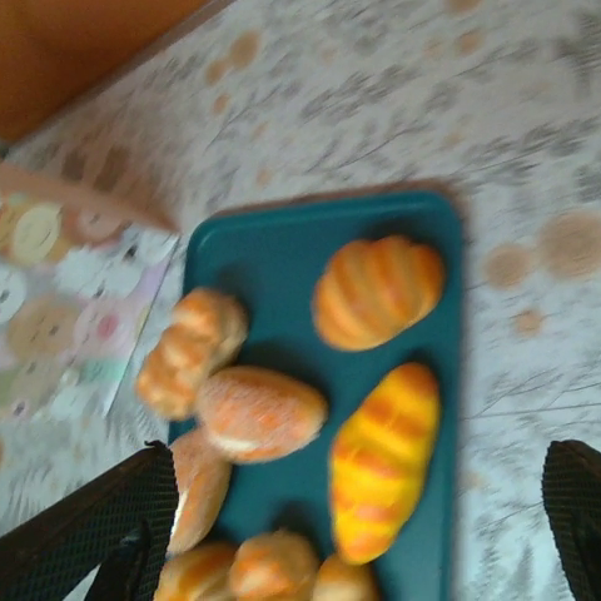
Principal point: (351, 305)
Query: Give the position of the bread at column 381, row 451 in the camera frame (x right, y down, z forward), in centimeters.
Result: (1.8, 8.7, 29.1)
